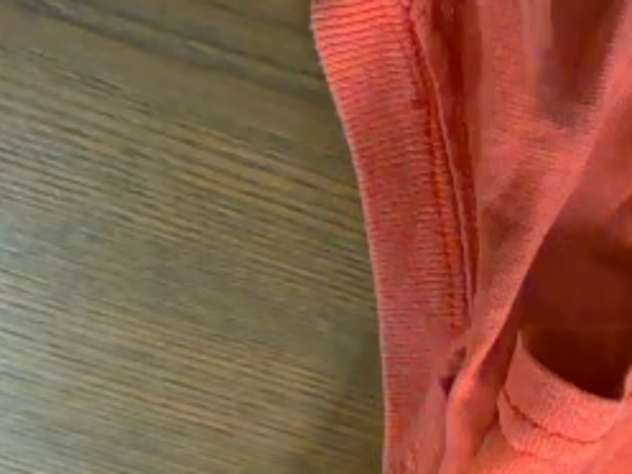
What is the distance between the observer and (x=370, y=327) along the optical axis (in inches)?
7.07

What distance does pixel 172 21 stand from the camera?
163 millimetres

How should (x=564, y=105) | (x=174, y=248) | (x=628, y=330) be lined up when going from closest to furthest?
(x=564, y=105)
(x=628, y=330)
(x=174, y=248)

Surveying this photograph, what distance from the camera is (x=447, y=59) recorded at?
145 millimetres

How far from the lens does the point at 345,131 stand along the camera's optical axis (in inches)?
6.54

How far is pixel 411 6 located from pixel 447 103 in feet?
0.06

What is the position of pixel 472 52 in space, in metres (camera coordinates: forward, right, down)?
(0.140, 0.027, -0.031)

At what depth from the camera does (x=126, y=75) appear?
168 mm

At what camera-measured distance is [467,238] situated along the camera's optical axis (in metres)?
0.15

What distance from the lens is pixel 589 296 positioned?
6.19 inches

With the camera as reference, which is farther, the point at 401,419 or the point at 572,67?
the point at 401,419

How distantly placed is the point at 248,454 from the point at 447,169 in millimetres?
87

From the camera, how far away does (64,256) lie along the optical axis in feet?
0.60

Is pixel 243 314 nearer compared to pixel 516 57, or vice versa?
pixel 516 57

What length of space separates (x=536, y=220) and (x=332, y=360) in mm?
64

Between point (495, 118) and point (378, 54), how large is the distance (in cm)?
2.4

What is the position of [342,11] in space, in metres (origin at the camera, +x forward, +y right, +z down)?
(0.145, 0.005, -0.038)

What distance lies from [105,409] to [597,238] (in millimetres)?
117

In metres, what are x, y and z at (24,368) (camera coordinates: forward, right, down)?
(0.193, -0.065, 0.030)

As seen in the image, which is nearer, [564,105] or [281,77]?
[564,105]

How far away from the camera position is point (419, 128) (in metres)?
0.15

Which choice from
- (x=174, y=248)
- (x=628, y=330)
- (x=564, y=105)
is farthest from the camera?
(x=174, y=248)

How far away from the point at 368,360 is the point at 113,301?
5.7 centimetres
